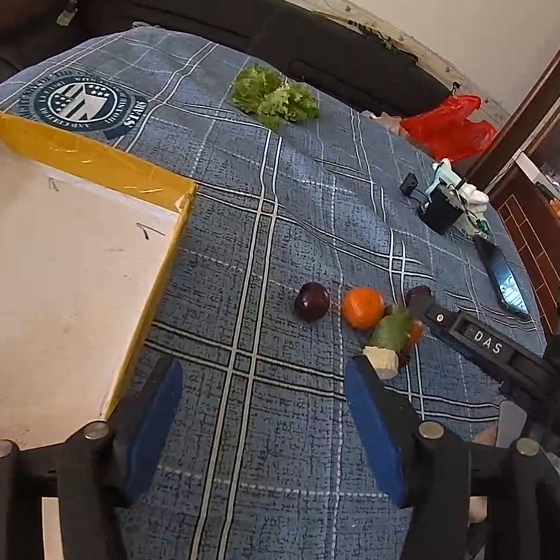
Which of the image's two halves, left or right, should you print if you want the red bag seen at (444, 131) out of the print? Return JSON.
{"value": "left"}
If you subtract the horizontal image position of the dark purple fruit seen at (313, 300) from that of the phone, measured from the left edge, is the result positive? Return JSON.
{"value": "yes"}
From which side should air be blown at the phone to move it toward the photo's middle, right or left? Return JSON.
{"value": "right"}
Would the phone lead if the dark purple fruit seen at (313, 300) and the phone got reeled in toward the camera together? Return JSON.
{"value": "no"}
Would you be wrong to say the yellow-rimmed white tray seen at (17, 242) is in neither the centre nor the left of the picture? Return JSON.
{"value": "yes"}
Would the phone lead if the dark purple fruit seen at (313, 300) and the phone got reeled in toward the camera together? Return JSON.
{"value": "no"}
